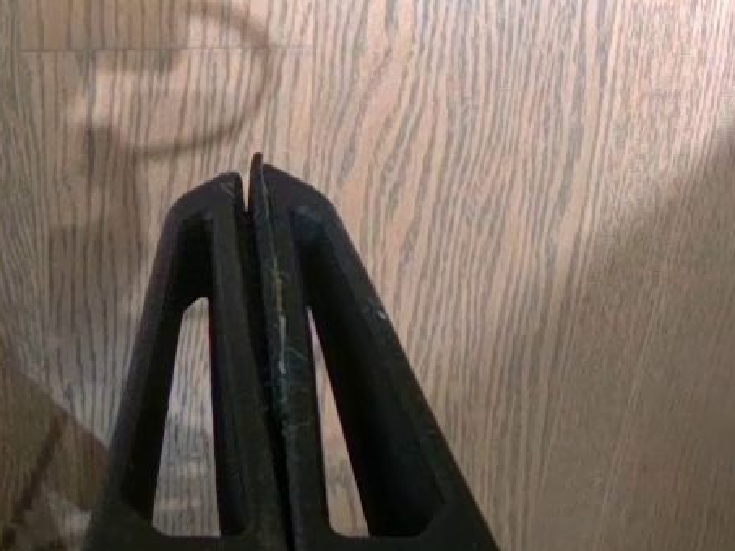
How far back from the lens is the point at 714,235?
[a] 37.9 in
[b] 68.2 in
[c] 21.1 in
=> c
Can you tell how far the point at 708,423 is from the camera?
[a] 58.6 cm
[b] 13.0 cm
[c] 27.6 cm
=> a
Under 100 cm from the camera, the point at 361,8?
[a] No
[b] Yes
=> b
